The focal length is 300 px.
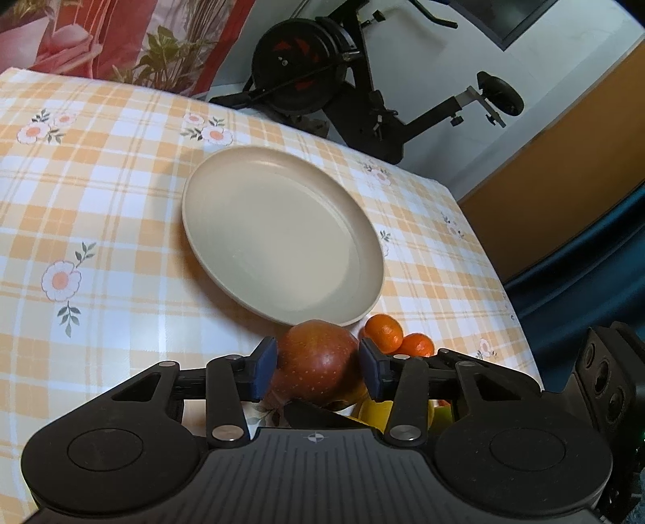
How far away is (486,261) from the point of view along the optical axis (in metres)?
0.537

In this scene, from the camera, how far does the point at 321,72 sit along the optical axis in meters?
1.056

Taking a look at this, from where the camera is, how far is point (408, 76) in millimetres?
1142

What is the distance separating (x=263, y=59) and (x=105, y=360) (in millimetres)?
1425

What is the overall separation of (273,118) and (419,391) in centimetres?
147.8

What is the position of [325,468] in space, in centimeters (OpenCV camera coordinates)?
(0.2, 3.8, 5.0)

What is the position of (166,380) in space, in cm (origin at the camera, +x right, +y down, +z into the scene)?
(-4.6, 3.3, 8.2)

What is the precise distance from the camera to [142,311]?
0.176 meters

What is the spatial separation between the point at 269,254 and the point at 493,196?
799 millimetres

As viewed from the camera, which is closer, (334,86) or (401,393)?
(401,393)

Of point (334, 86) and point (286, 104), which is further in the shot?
point (286, 104)

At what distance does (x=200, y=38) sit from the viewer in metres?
0.574

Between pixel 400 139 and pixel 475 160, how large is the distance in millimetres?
444

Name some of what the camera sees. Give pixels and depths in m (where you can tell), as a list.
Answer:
- apple [319,365]: 0.145 m
- plate [210,250]

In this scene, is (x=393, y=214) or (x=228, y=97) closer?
(x=393, y=214)

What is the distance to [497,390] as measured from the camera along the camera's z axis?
0.076m

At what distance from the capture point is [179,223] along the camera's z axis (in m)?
0.225

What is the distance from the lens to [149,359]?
16.4 cm
